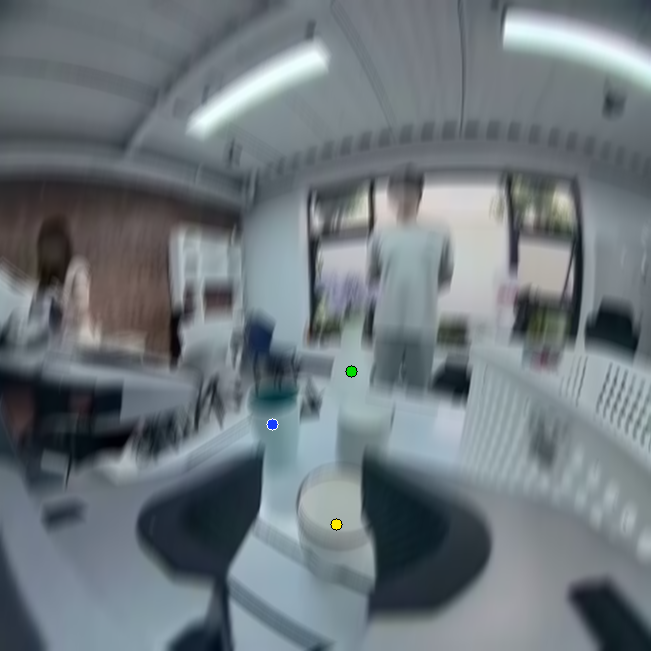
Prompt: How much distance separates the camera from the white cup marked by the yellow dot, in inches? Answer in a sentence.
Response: The range from the camera to the white cup marked by the yellow dot is 5 inches.

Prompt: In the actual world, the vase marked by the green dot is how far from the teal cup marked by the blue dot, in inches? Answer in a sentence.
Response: The distance of the vase marked by the green dot from the teal cup marked by the blue dot is about 11 inches.

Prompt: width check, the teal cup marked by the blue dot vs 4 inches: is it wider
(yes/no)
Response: no

